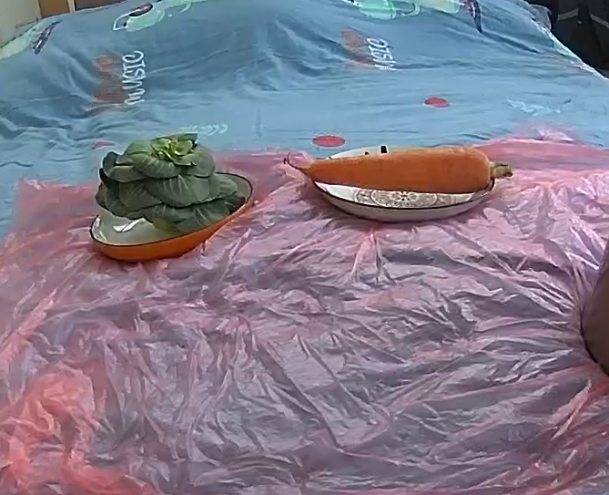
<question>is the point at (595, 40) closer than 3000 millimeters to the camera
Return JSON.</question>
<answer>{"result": true}</answer>
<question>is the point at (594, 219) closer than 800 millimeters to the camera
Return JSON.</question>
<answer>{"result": true}</answer>
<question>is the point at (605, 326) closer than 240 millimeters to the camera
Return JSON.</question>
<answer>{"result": false}</answer>
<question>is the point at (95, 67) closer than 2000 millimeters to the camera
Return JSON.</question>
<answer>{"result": true}</answer>
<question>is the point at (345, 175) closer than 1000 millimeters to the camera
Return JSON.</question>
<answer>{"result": true}</answer>
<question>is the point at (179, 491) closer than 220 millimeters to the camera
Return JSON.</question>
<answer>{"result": false}</answer>
